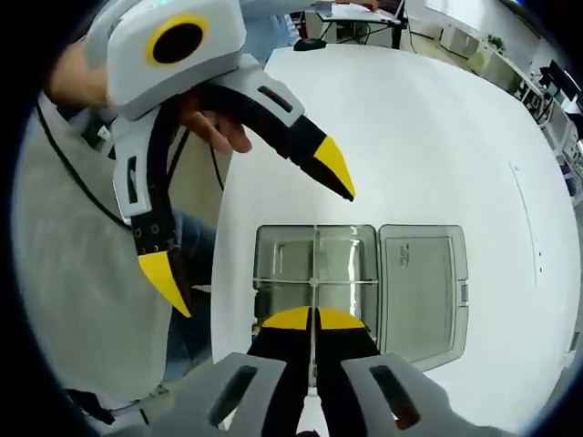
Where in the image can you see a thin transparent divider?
[314, 259]

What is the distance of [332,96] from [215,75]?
0.997 feet

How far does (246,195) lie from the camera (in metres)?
0.258

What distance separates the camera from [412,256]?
18.7 centimetres

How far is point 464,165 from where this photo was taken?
0.236 meters

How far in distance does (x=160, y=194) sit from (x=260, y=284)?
0.416 feet

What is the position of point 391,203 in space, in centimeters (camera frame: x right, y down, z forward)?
(11.1, -2.3, 23.0)

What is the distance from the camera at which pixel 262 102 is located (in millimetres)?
95

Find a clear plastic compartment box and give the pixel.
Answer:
[282,264]

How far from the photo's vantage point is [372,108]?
11.48 inches

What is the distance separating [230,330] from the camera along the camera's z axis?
0.200 meters

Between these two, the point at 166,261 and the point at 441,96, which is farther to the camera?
the point at 441,96

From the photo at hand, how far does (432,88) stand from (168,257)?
57.0 cm

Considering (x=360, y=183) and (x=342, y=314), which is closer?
(x=342, y=314)

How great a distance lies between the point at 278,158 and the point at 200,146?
1.483 meters

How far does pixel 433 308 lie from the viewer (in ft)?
0.569

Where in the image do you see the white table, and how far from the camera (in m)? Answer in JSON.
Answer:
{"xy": [410, 127], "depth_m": 0.270}

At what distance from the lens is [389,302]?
181 millimetres

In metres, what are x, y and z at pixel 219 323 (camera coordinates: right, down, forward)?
(-0.110, 0.131, 0.204)

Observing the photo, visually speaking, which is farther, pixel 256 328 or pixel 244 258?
pixel 244 258
